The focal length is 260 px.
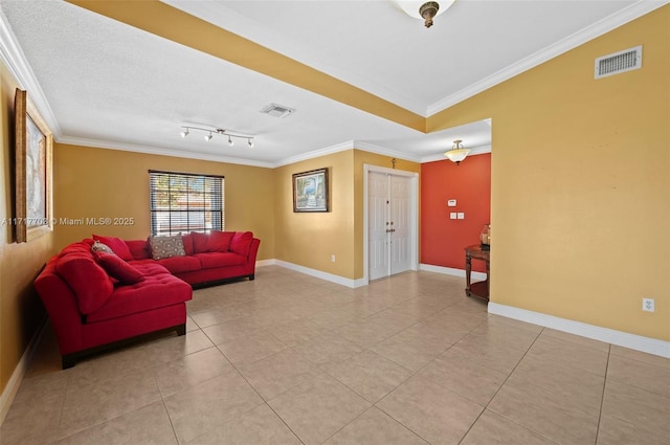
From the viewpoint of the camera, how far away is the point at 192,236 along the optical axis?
5.24 m

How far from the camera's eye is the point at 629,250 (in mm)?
2494

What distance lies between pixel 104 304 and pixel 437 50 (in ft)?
13.1

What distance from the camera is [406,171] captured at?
5695mm

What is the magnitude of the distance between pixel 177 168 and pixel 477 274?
21.2ft

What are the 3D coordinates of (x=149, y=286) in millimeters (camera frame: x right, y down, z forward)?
(-1922, 660, 2730)

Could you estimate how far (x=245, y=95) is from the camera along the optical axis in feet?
9.23

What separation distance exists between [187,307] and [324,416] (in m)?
2.84

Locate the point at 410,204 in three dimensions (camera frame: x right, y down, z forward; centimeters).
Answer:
(172, -40, 598)

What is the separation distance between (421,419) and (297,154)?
5066mm

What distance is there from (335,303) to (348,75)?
2.99 m

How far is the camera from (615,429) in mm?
1582

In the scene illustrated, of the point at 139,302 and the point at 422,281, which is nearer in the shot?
the point at 139,302

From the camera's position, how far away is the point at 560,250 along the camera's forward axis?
114 inches

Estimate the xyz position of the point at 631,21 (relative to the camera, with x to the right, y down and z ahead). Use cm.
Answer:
(268, -182, 239)

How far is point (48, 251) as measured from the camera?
3629 mm

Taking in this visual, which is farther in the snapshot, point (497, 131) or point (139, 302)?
point (497, 131)

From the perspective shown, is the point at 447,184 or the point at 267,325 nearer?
the point at 267,325

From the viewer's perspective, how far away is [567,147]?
2811 mm

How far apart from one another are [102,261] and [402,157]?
201 inches

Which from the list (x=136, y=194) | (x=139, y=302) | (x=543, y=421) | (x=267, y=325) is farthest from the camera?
(x=136, y=194)

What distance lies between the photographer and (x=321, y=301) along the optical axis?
13.1 feet

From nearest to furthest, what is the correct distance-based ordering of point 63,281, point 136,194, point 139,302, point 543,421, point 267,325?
point 543,421 < point 63,281 < point 139,302 < point 267,325 < point 136,194
